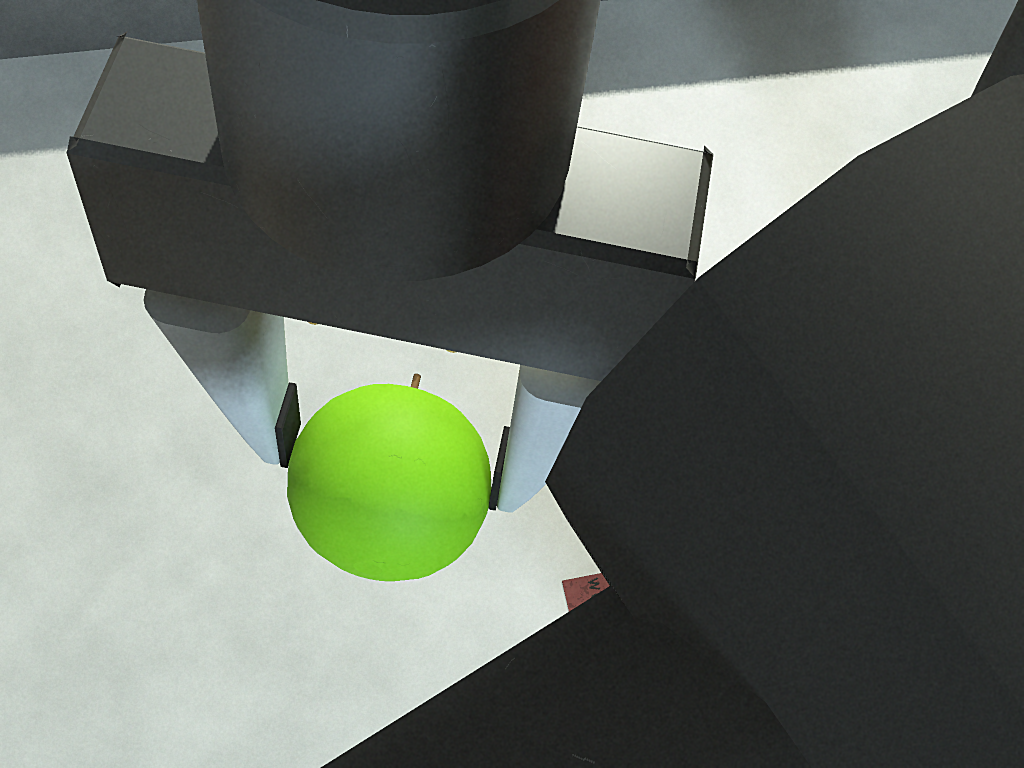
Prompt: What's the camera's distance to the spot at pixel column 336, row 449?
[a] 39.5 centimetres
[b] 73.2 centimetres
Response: [a]

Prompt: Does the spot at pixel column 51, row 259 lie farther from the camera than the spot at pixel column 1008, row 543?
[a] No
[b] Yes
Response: [b]

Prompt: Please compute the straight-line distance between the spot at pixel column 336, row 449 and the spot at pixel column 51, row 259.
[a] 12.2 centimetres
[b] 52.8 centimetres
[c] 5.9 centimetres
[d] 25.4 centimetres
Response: [b]

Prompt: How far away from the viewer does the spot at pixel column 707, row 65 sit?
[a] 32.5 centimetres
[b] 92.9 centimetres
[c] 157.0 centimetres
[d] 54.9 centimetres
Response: [b]

